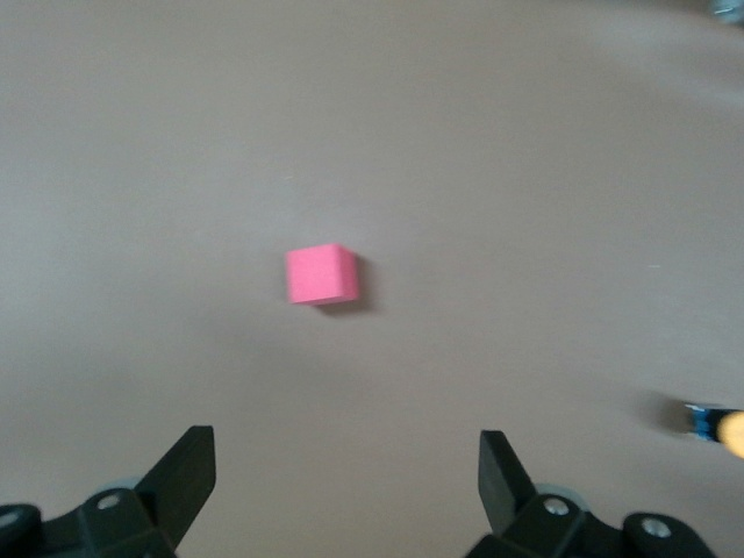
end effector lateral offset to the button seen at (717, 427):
Right by 0.319 metres.
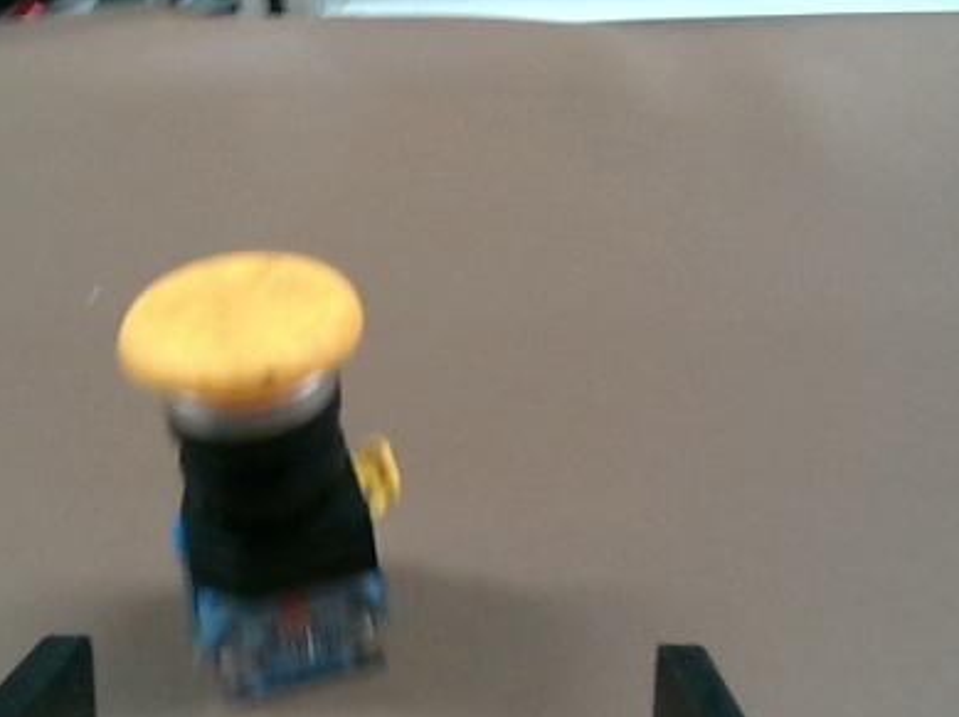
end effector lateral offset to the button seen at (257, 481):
Left by 0.019 metres.
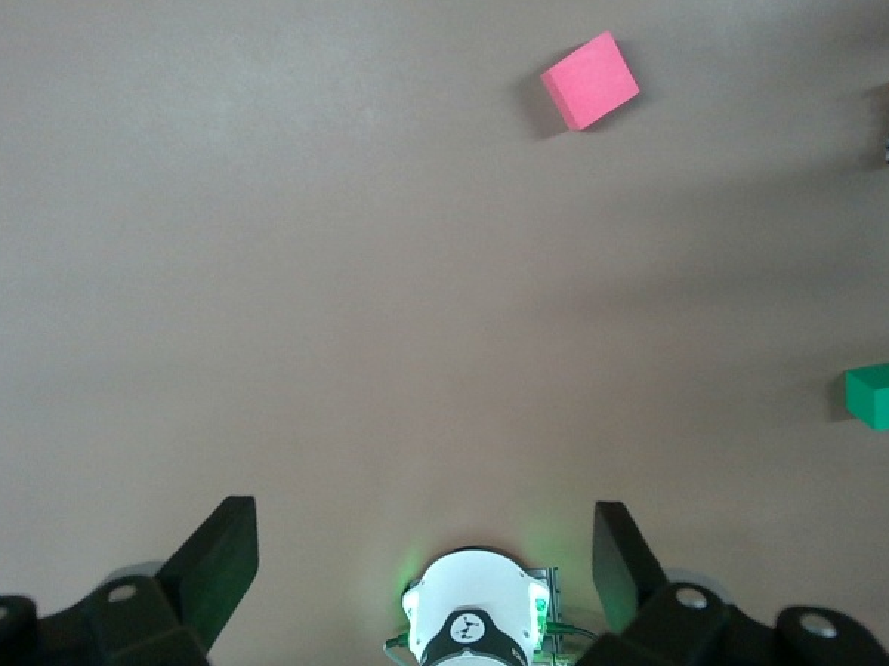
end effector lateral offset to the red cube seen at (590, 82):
Right by 0.122 metres.
